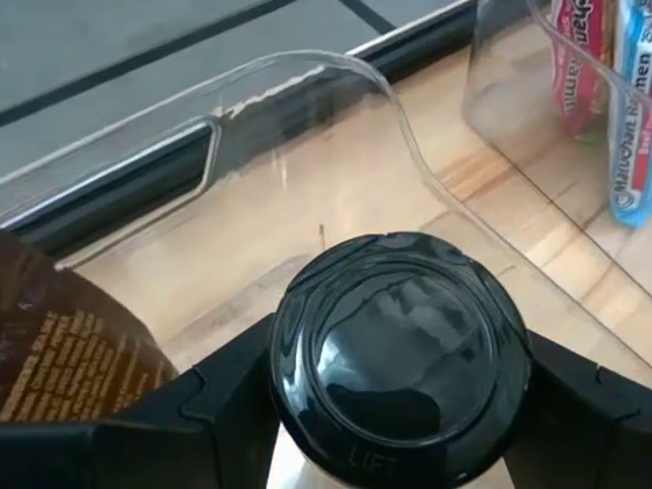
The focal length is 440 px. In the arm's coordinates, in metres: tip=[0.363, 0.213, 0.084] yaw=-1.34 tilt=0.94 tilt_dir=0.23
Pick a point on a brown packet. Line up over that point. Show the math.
Brown packet: at (23, 345)
Spot straight below the gripper: (385, 325)
Gap right in the picture ≈ -0.073 m
Gap up in the picture ≈ -0.013 m
Picture right, in the arm's axes = (cos(yaw), sin(yaw)) = (cos(-1.34), sin(-1.34)) = (0.229, -0.973)
Picture up, in the arm's axes = (-sin(yaw), cos(yaw)) = (0.973, 0.229)
Move = gap right × picture right + gap up × picture up = -0.073 × (0.229, -0.973) + (-0.013) × (0.973, 0.229) = (-0.029, 0.068) m
Target = tip + move = (0.363, 0.213) + (-0.029, 0.068) = (0.334, 0.281) m
Distance to move = √((-0.029)² + 0.068²) = 0.074 m
Lined up already (within 0.02 m)? 0.074 ≥ 0.02, so no
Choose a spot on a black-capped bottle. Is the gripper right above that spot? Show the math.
Black-capped bottle: at (400, 345)
Spot straight below the gripper: (385, 325)
Gap right in the picture ≈ -0.001 m
Gap up in the picture ≈ -0.017 m
Picture right, in the arm's axes = (cos(yaw), sin(yaw)) = (cos(-1.34), sin(-1.34)) = (0.229, -0.973)
Picture up, in the arm's axes = (-sin(yaw), cos(yaw)) = (0.973, 0.229)
Move = gap right × picture right + gap up × picture up = -0.001 × (0.229, -0.973) + (-0.017) × (0.973, 0.229) = (-0.017, -0.003) m
Target = tip + move = (0.363, 0.213) + (-0.017, -0.003) = (0.346, 0.210) m
Distance to move = √((-0.017)² + (-0.003)²) = 0.017 m
Lined up (within 0.02 m)? 0.017 < 0.02, so yes
